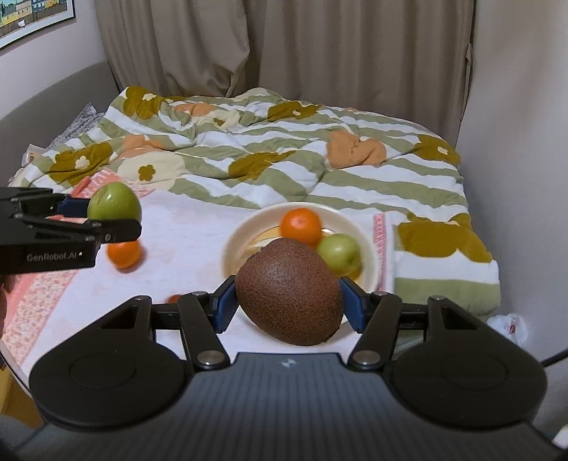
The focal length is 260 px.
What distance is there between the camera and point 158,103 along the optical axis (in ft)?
3.393

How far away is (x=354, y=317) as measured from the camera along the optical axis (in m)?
0.108

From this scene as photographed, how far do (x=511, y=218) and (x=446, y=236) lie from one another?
39.1 cm

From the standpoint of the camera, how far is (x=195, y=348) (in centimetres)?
6.2

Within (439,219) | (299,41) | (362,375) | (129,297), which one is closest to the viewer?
(362,375)

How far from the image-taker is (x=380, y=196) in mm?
731

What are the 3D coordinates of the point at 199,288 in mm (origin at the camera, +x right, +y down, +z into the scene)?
(-115, 92, 326)

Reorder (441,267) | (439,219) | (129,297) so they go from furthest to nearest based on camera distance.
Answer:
1. (439,219)
2. (441,267)
3. (129,297)

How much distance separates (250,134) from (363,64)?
68.8cm

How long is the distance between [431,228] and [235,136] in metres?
0.791

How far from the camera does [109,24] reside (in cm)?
105.3

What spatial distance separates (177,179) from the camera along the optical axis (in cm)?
81.1

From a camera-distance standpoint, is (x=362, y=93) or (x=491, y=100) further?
(x=362, y=93)

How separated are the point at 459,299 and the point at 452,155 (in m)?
0.715

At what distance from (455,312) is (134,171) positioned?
96.6 cm

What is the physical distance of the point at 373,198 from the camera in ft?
2.385

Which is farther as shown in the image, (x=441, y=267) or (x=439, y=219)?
(x=439, y=219)

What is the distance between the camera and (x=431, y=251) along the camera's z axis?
47.5 centimetres

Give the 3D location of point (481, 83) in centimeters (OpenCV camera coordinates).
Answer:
(81.2, -56.8, 77.5)

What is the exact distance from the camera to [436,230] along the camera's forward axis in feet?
1.658

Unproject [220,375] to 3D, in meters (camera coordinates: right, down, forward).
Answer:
(-0.015, 0.035, 0.050)

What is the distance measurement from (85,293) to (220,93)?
1.348 m
